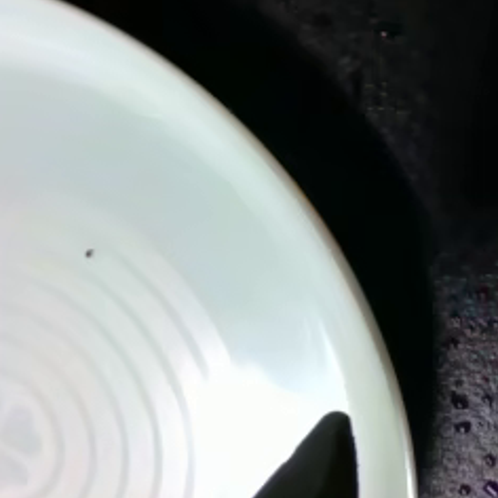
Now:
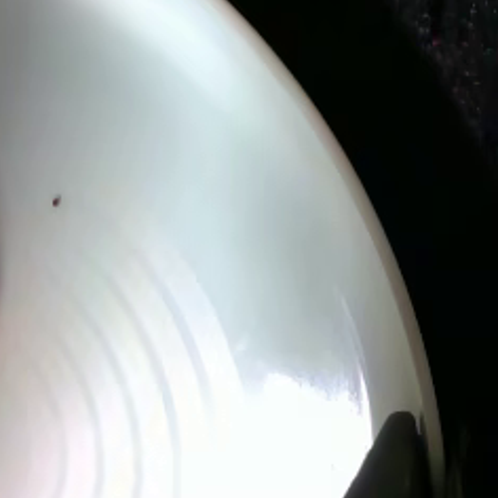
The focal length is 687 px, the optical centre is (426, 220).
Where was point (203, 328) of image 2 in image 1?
[186, 331]
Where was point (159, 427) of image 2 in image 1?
[153, 411]
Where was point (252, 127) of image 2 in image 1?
[218, 176]
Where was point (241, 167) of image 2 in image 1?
[211, 206]
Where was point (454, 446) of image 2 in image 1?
on the gripper
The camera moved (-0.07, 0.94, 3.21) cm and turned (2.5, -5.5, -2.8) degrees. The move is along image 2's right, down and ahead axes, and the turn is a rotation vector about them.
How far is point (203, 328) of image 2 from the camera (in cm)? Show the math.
Match in image 1: (186, 331)
Lens distortion: small
Without the rotation = (186, 331) rotated by (-2.5, 5.5, 2.8) degrees = (251, 348)
Parallax in x = 251 − 203 = 48 px
Pixels from centre = 251 − 426 = -175 px
Depth = (focal length × move right − pixels from centre × move ahead) ÷ parallax = (687 × (-0.07) − (-175) × 3.21) ÷ 48 = (-48.09 − (-561.75)) ÷ 48 = 513.66 ÷ 48 = 10.7 cm
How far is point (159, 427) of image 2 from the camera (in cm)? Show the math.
Match in image 1: (153, 411)
Lens distortion: small
Without the rotation = (153, 411) rotated by (-2.5, 5.5, 2.8) degrees = (214, 425)
Parallax in x = 214 − 159 = 55 px
Pixels from centre = 214 − 426 = -212 px
Depth = (focal length × move right − pixels from centre × move ahead) ÷ parallax = (687 × (-0.07) − (-212) × 3.21) ÷ 55 = (-48.09 − (-680.52)) ÷ 55 = 632.43 ÷ 55 = 11.5 cm
